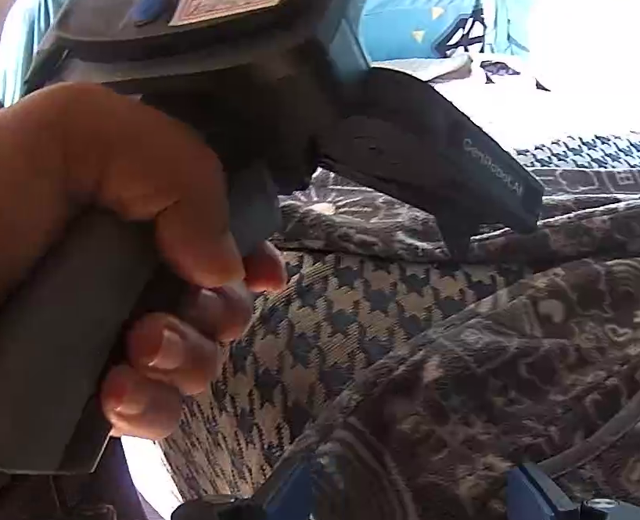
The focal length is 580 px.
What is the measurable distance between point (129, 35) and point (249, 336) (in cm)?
15.8

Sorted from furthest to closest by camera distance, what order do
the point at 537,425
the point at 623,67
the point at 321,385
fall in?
1. the point at 623,67
2. the point at 321,385
3. the point at 537,425

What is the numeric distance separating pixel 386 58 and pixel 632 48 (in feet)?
0.932

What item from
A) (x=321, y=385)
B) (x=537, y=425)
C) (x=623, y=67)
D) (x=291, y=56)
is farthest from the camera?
(x=623, y=67)

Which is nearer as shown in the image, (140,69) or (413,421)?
(140,69)

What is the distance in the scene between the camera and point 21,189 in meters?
0.113

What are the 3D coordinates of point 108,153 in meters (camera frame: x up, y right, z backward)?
(0.024, -0.047, -0.122)

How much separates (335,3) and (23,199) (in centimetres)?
8.1

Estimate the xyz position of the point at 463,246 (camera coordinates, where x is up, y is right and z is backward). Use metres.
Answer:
(0.007, 0.065, -0.262)

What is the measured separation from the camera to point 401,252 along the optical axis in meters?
0.289

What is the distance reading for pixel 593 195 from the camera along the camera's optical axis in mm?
318

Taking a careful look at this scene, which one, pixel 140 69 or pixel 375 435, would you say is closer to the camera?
pixel 140 69

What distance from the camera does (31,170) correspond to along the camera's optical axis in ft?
0.373

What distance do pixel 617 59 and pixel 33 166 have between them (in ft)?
2.146

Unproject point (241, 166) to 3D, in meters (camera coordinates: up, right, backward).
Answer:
(0.027, -0.023, -0.168)

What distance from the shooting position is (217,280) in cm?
14.2

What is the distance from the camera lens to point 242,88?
5.42 inches

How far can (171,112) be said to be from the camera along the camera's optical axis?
0.478 ft

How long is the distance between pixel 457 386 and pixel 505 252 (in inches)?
4.16

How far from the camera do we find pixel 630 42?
0.570 meters

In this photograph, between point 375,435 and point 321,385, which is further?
point 321,385

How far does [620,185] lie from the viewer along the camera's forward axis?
0.352 meters
